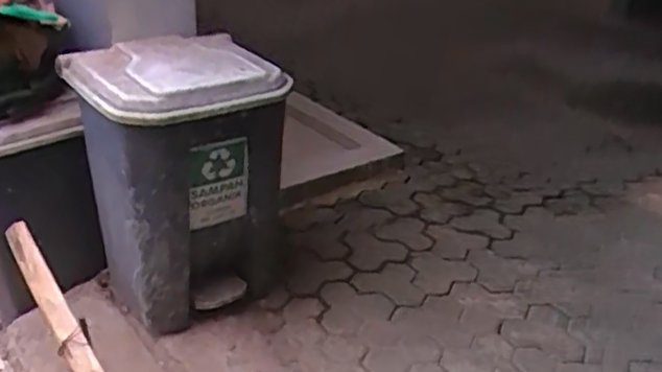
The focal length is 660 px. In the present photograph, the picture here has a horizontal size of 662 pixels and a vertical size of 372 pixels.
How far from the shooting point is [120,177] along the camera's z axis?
4.733ft

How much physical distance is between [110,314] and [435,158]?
132.5 centimetres

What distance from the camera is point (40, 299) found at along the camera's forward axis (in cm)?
143.1

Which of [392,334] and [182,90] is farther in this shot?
[392,334]

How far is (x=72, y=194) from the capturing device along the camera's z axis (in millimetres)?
1699

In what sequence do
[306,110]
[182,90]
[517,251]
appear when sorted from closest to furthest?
[182,90] → [517,251] → [306,110]

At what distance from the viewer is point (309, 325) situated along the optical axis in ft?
5.260

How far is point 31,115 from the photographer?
1.609 meters

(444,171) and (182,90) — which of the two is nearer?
(182,90)

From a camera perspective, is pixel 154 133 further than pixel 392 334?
No

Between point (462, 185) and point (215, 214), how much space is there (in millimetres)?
1111

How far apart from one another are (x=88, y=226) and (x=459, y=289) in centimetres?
99.3

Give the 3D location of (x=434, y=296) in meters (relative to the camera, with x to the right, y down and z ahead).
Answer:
(0.277, 0.294, 1.774)

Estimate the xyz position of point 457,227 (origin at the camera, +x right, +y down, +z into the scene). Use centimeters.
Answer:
(41.7, 13.6, 218.5)

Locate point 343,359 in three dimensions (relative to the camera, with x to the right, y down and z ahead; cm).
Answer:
(2.8, 40.1, 153.2)

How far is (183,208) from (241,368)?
0.390 metres

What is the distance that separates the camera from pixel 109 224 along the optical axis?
1592 mm

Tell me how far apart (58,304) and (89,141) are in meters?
0.392

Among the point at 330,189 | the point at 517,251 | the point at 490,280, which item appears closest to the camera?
the point at 490,280

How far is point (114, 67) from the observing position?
1444mm

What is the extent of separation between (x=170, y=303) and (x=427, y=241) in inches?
31.90

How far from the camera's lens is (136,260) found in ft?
5.053

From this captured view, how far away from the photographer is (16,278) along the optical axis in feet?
5.237
